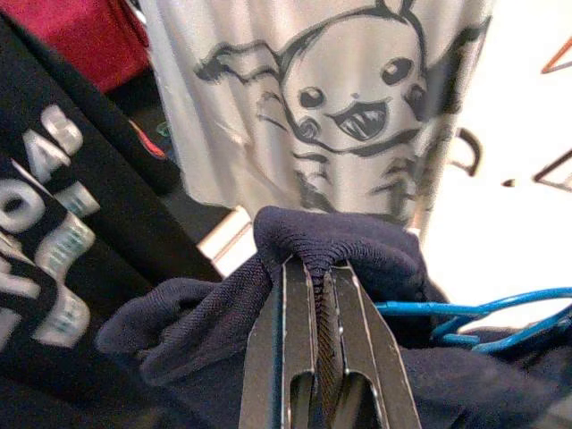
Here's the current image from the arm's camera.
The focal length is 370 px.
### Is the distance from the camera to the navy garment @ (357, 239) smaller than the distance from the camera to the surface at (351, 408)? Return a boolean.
False

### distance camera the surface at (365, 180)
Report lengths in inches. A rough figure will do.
Approximately 22 inches.

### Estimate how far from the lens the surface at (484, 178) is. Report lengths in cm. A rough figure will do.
Approximately 107 centimeters.

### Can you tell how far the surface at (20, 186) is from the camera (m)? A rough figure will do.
Approximately 0.26 meters.

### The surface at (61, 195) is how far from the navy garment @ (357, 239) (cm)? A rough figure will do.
Approximately 29 centimeters.

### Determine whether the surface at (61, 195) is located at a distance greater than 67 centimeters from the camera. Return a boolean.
False

